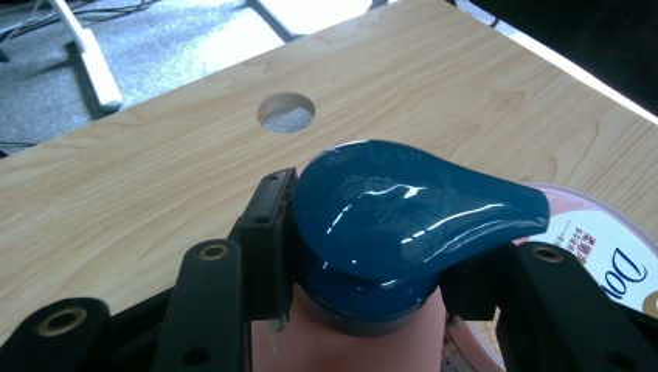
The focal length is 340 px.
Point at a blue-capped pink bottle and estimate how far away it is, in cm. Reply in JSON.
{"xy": [404, 225], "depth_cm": 7.3}
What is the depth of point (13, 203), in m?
0.238
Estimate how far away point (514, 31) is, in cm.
118.5
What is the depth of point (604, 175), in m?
0.253
